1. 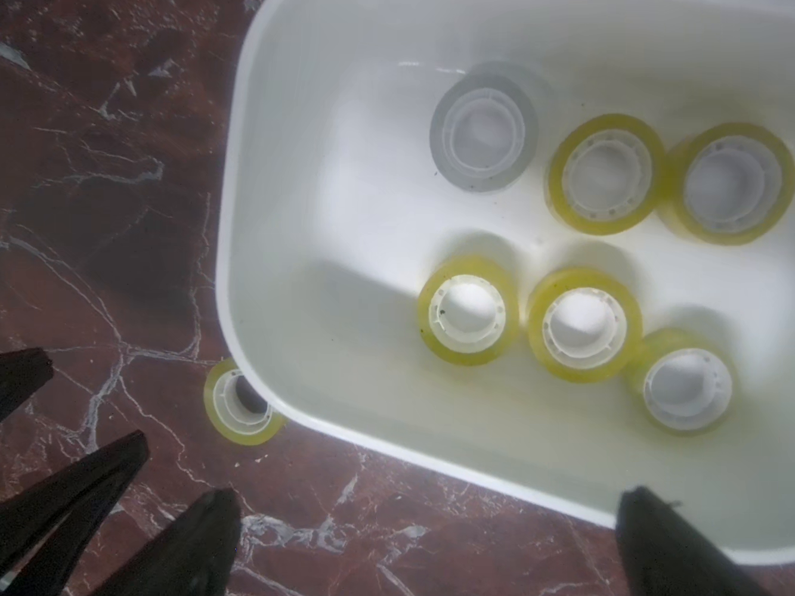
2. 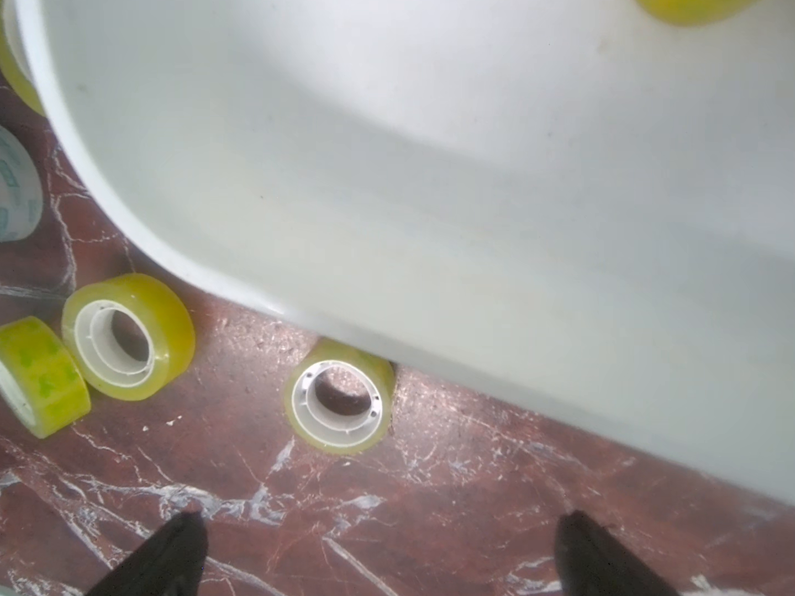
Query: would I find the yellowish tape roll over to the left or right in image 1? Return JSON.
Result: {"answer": "right"}
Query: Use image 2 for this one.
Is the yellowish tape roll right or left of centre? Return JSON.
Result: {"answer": "left"}
